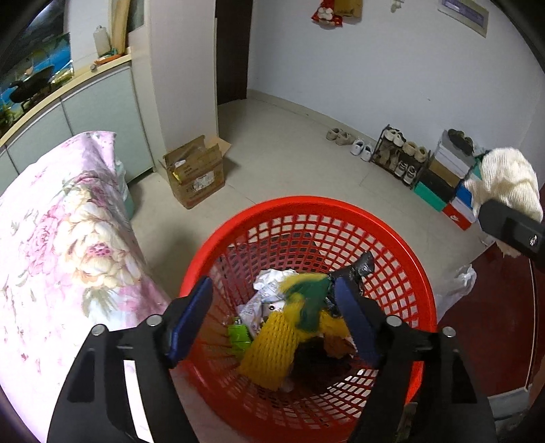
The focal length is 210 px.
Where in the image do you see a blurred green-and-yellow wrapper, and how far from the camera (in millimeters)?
[303, 293], 193 millimeters

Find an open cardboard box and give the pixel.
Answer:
(198, 173)

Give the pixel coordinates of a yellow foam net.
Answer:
[269,344]

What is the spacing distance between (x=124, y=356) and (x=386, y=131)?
1628 millimetres

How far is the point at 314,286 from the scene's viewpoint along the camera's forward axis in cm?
19.4

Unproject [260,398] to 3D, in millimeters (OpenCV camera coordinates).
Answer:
(-10, 144, 132)

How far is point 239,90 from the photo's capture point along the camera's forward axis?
191.0 centimetres

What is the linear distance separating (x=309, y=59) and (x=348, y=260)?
1.90m

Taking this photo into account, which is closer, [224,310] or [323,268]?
[224,310]

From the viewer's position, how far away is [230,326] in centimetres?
19.1

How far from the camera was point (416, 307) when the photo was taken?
0.480 ft

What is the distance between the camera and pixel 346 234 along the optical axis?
0.693 feet

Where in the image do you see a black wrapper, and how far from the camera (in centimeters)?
(360, 269), 19.1 centimeters

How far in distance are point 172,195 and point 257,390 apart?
1.09 m

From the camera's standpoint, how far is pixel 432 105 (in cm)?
98.7

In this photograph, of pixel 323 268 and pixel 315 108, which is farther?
pixel 315 108

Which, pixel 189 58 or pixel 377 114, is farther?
pixel 377 114

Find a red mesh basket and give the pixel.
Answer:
[306,204]

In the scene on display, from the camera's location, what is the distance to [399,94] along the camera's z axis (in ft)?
3.70

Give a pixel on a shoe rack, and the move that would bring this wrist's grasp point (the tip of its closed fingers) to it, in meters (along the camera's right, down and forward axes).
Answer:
(398, 156), offset (0.915, -0.541, 1.132)

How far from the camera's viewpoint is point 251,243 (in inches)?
7.66

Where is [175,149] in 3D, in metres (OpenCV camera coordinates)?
(-0.474, -0.379, 0.908)

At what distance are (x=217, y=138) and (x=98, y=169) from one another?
891 mm
